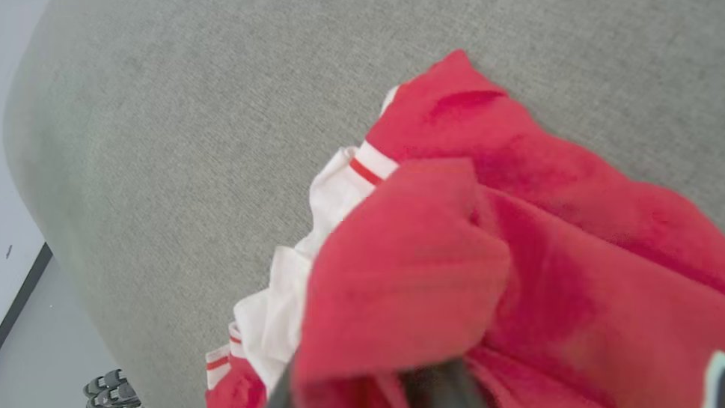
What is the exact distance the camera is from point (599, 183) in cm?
10.8

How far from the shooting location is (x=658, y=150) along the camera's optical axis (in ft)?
0.38

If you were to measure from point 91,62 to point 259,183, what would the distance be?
20.5 centimetres

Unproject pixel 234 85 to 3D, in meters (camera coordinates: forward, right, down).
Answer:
(0.205, -0.070, -0.064)

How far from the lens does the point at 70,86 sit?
0.29 meters

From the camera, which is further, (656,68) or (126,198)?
(126,198)

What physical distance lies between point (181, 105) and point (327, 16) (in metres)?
0.10

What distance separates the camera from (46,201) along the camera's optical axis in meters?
0.29

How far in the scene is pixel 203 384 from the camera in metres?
0.19

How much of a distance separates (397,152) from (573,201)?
0.06 meters

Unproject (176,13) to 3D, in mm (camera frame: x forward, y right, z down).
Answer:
(243, -120, -123)

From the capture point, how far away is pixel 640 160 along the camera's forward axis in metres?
0.12

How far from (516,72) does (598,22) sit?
3.2 centimetres

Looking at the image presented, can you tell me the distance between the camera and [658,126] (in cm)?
11.6

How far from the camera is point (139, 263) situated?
0.741ft

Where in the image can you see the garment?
(562,257)

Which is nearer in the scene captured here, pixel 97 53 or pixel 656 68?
pixel 656 68

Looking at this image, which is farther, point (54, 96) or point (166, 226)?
point (54, 96)
